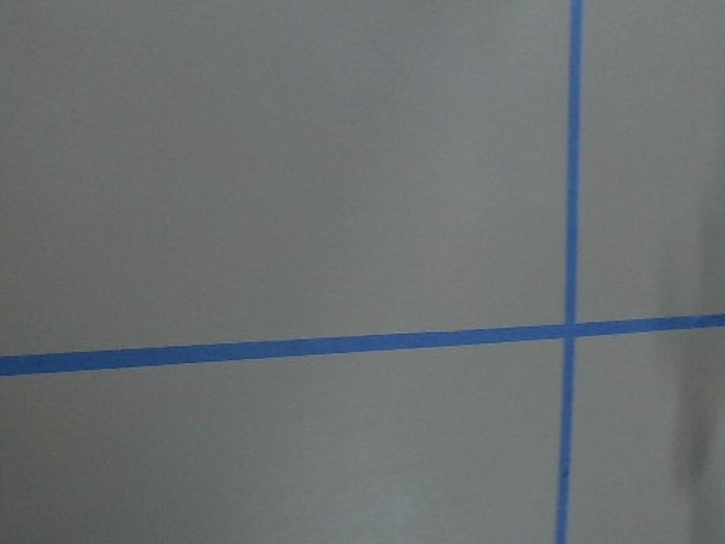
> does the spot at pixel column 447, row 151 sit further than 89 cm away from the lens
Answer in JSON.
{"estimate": false}
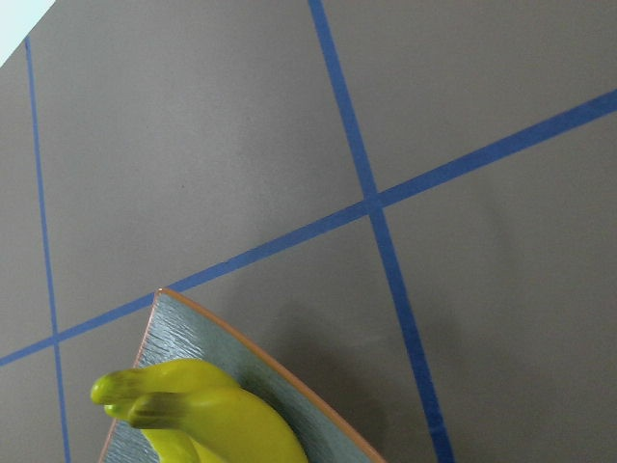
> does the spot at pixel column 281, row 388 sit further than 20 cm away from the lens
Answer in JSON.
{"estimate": true}
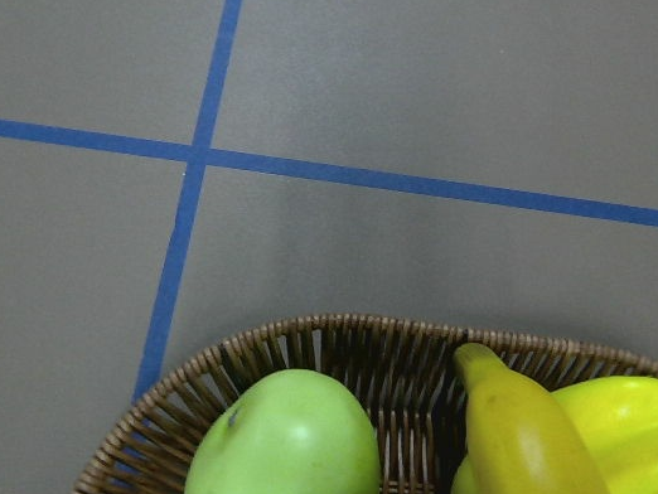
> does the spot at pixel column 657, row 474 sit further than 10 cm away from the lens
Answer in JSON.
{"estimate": true}
